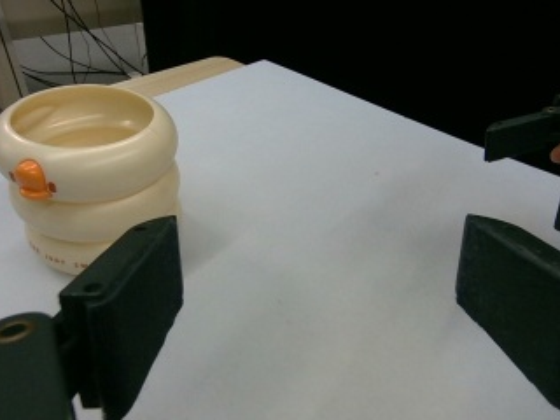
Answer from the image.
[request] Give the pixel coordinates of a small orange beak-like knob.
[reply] (x=32, y=177)
